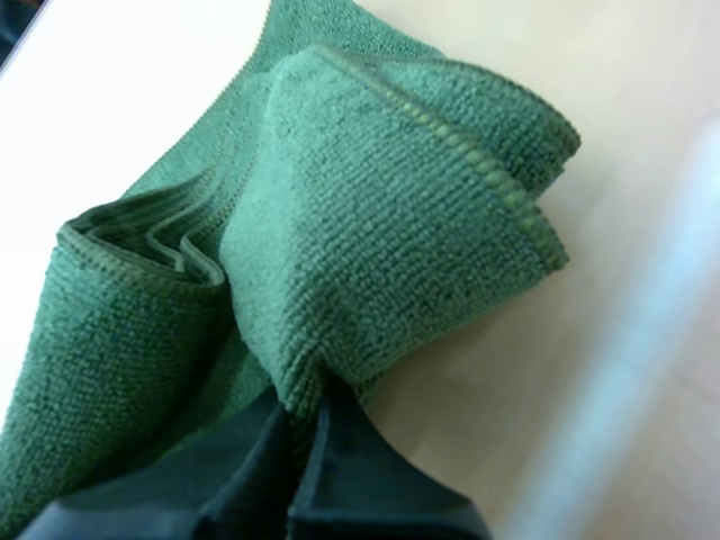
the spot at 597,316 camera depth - 12.3 cm
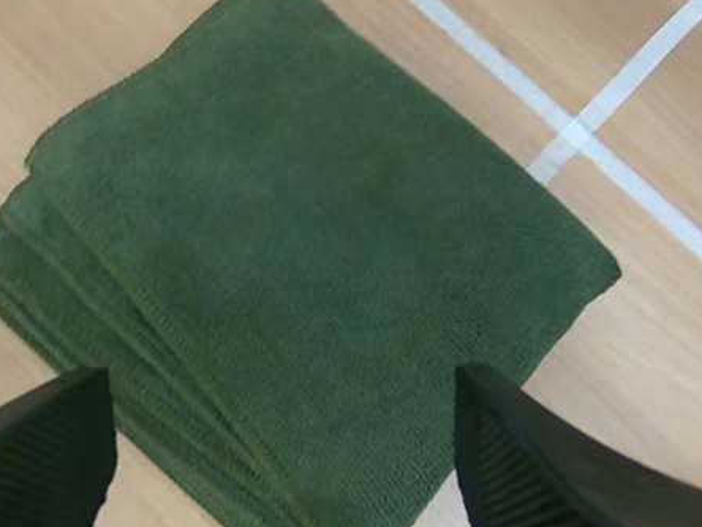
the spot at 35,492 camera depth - 9.2 cm
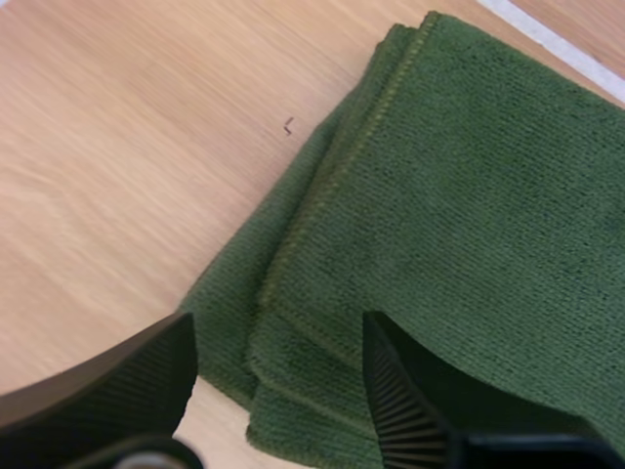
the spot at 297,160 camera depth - 16.4 cm
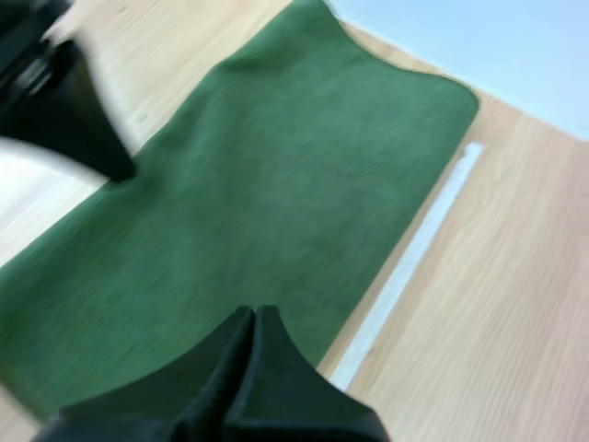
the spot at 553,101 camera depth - 29.7 cm
